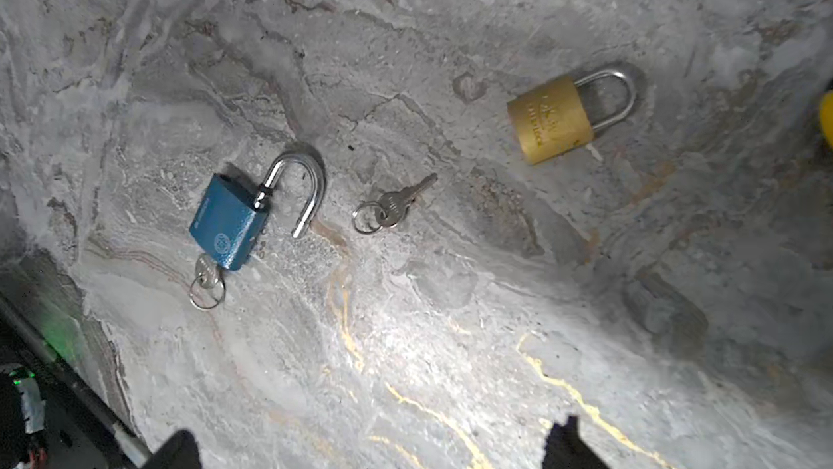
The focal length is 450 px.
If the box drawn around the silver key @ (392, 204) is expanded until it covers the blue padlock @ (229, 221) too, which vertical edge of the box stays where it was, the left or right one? right
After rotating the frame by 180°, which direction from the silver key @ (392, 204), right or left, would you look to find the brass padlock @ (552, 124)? left
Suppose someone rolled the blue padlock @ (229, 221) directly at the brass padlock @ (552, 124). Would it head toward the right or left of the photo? right
